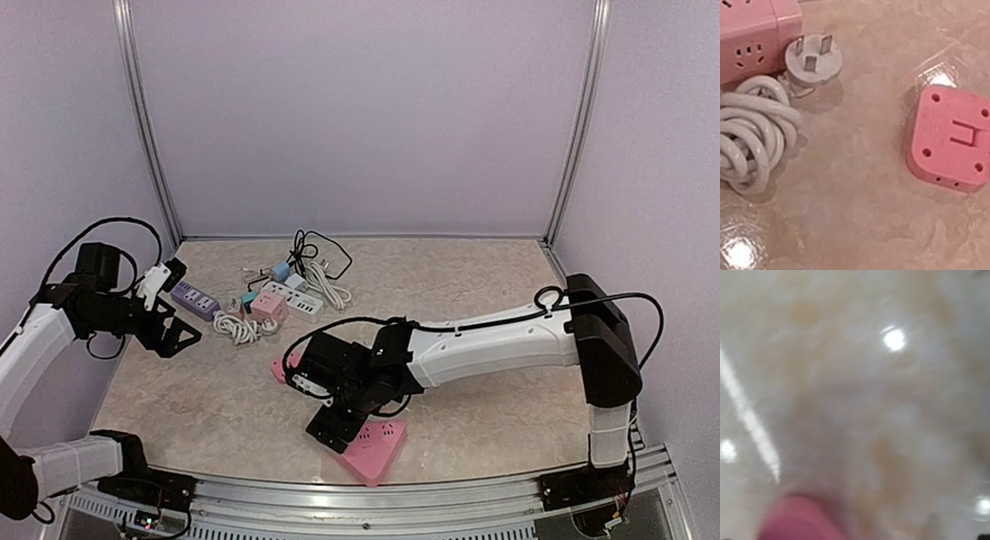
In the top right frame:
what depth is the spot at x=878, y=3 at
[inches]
Roughly 13.4 in from the viewpoint.

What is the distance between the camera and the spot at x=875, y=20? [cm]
The spot at x=875, y=20 sits about 33.2 cm away.

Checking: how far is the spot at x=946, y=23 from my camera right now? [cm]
Approximately 34.2 cm.

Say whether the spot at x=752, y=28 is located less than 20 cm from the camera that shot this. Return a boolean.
false

